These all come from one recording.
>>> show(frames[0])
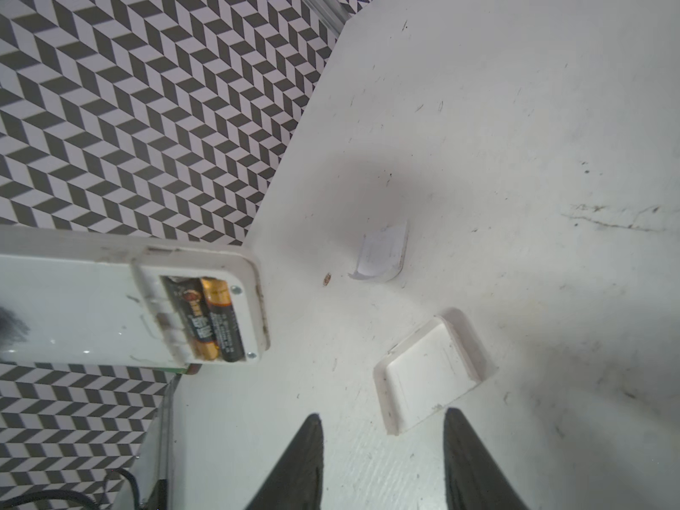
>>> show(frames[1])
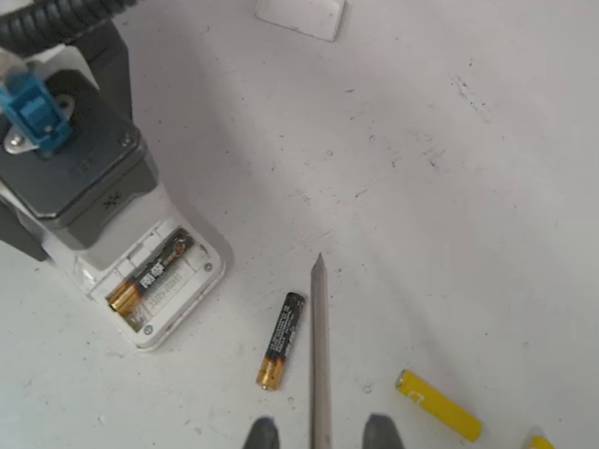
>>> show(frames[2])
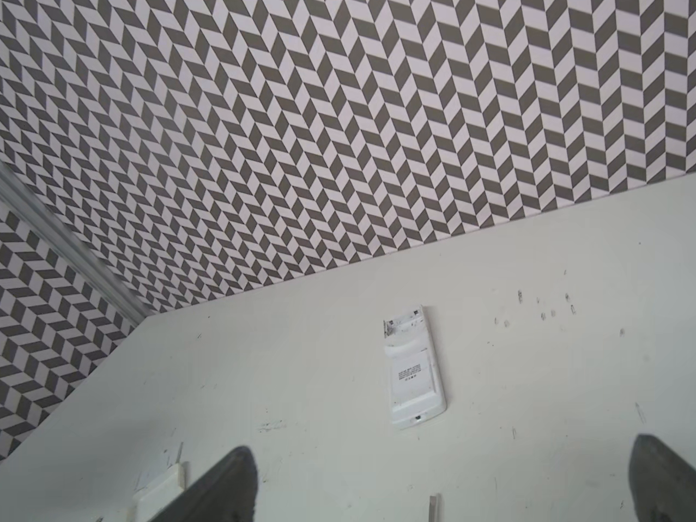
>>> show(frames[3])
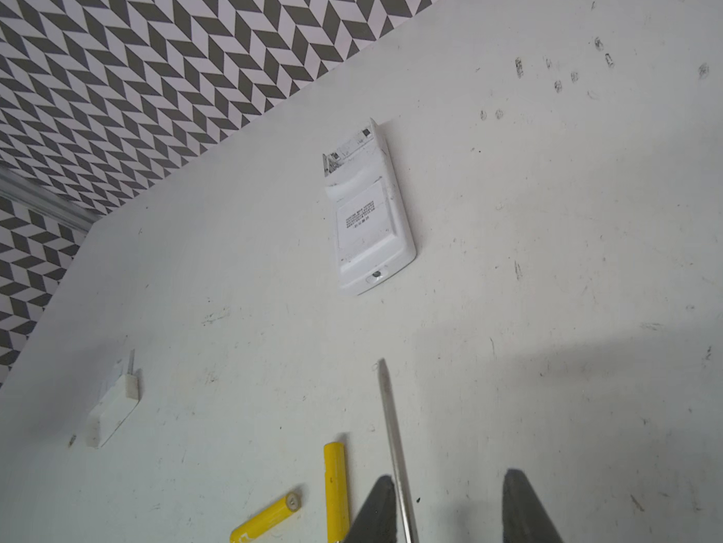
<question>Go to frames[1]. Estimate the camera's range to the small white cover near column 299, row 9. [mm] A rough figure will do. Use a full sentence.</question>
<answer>The small white cover near column 299, row 9 sits about 332 mm away.</answer>
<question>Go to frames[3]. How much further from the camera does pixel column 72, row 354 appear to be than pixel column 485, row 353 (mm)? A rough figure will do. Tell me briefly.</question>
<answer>My estimate is 360 mm.</answer>
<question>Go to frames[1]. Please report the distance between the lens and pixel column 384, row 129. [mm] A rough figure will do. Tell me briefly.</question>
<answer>The depth is 306 mm.</answer>
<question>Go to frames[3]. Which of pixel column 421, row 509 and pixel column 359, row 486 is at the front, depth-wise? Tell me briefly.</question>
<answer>Pretty sure it's pixel column 421, row 509.</answer>
